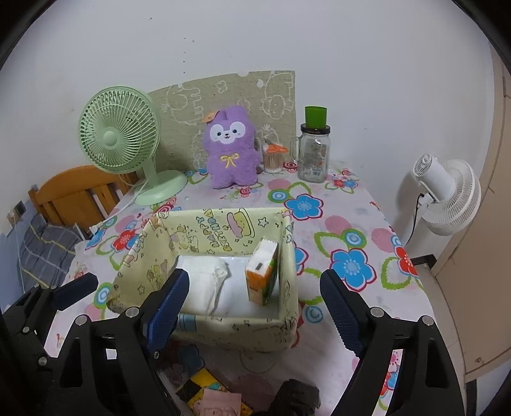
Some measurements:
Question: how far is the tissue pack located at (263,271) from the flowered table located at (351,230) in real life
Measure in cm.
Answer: ~22.5 centimeters

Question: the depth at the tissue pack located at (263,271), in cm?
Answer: 19.7 centimeters from the camera.

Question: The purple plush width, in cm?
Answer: Around 12.4 centimeters, I'd say.

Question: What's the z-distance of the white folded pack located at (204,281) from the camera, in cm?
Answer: It's 24.2 centimeters away.

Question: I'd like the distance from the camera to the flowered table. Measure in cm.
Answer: The depth is 33.8 centimeters.

